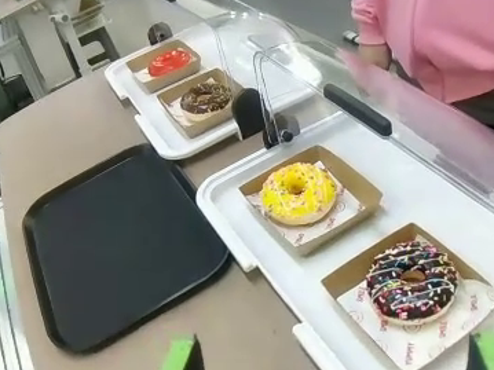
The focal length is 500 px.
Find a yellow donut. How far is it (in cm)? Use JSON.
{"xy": [297, 196], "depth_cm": 61.1}
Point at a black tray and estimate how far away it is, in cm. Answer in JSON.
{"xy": [120, 241], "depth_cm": 69.2}
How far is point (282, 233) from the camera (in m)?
0.592
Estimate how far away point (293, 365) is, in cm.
47.8
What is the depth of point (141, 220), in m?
0.715
